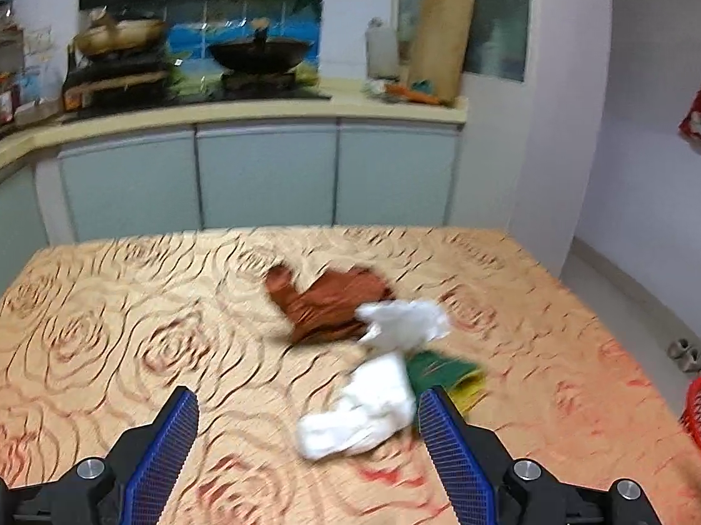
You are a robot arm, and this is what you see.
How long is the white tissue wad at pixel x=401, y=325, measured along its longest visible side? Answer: about 5.4 cm
